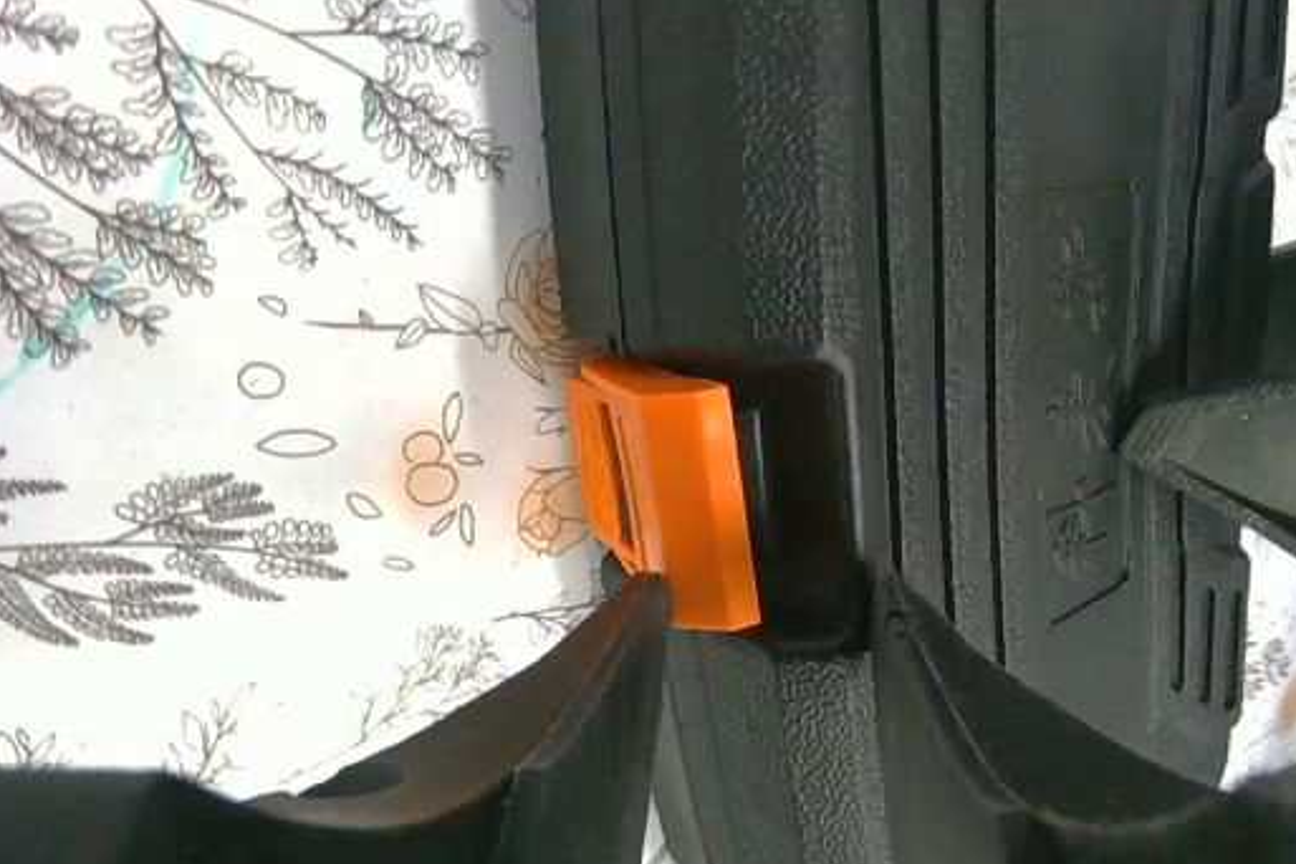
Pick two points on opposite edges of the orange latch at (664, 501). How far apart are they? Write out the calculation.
Actual span ≈ 3.9 cm
Endpoints: (643, 366), (684, 628)
Span in pixels = sqrt((684 - 643)^2 + (628 - 366)^2) = 265 px
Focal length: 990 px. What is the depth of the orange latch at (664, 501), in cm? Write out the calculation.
Distance from the camera = focal length * actual span / span in pixels = 990 * 3.9 / 265 = 14.6 cm
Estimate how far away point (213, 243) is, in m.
0.14
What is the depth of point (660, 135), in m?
0.14
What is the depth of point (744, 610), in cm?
14.3
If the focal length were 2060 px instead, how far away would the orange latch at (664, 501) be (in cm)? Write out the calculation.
Distance from the camera = focal length * actual span / span in pixels = 2060 * 3.9 / 265 = 30.3 cm
